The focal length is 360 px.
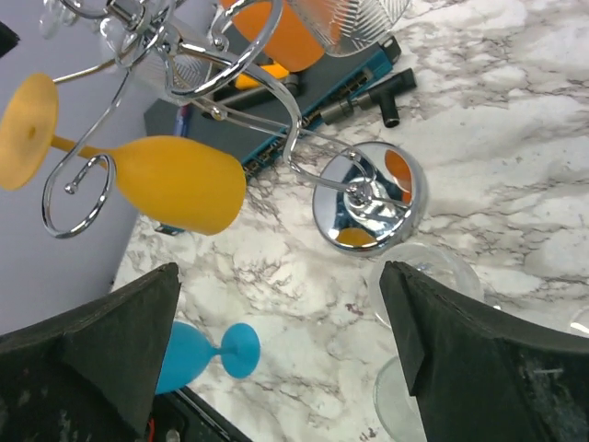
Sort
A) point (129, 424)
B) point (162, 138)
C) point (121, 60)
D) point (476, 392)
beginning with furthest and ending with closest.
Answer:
point (162, 138) → point (121, 60) → point (129, 424) → point (476, 392)

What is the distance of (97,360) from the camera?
3.49 inches

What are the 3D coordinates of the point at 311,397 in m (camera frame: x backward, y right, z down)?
(-0.434, 0.017, 0.210)

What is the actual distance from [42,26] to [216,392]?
47.0 centimetres

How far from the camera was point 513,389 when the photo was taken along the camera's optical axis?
2.45 inches

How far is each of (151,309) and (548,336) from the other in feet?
0.368

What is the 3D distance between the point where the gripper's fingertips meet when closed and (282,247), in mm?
369

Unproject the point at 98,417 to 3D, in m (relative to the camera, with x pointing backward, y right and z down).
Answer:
(-0.090, -0.050, 0.049)

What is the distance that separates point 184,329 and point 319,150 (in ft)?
0.983

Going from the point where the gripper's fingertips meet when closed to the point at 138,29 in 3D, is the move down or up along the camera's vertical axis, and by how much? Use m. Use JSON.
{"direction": "up", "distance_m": 0.128}

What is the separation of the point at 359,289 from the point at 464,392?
14.09 inches

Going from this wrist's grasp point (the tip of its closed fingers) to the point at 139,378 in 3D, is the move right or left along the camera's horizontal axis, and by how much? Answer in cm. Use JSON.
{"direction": "left", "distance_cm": 4.4}

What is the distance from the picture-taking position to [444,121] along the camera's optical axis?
16.82 inches

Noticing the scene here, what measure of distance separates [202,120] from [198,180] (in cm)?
36.5

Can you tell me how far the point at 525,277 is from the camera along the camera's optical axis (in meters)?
0.343

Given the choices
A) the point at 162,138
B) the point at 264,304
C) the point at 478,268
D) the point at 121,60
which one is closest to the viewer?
the point at 121,60

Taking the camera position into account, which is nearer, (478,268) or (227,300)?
(478,268)

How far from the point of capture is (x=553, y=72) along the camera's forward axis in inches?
14.73

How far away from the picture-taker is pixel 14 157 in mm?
224

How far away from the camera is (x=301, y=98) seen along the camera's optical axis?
50.8 centimetres

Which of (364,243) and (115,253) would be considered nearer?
(364,243)

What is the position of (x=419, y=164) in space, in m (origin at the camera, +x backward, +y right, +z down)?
(-0.433, 0.146, -0.071)

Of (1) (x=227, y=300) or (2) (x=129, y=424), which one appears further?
(1) (x=227, y=300)

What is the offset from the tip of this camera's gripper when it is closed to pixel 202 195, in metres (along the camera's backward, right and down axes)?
(-0.162, -0.076, -0.044)

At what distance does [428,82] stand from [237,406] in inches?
19.54

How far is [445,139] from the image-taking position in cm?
42.2

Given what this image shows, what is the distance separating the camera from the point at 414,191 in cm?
40.9
